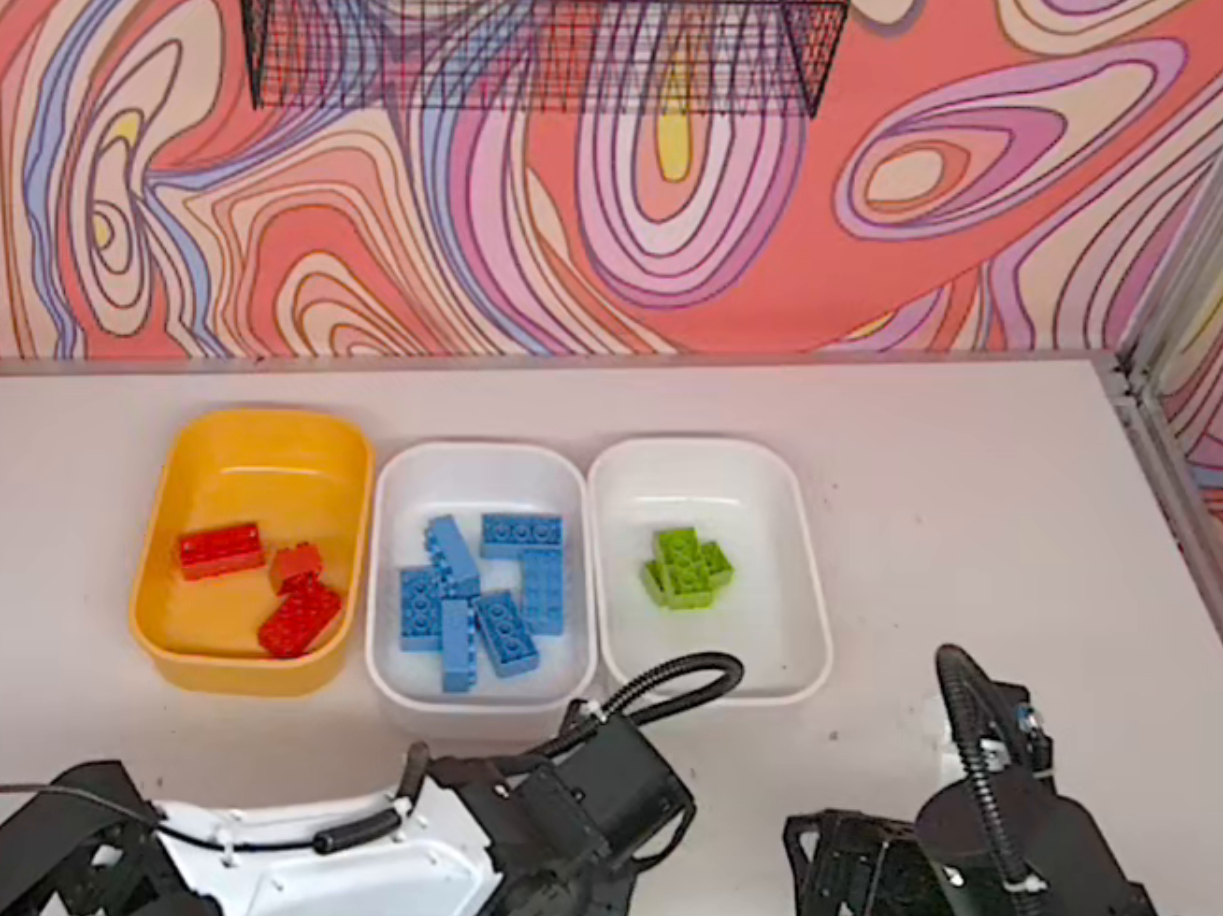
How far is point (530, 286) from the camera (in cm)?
123.3
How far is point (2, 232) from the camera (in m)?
1.18
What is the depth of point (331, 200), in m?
1.17
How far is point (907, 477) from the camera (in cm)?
117.2
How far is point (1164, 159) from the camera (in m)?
1.14
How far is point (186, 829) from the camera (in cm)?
51.7
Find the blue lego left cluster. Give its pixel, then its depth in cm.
(419, 595), 105.1 cm
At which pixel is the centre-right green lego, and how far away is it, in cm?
(694, 589), 104.2 cm
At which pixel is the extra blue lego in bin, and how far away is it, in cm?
(505, 634), 103.2 cm
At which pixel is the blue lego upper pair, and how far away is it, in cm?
(453, 572), 106.5 cm
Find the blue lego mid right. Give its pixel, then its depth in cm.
(502, 535), 108.9 cm
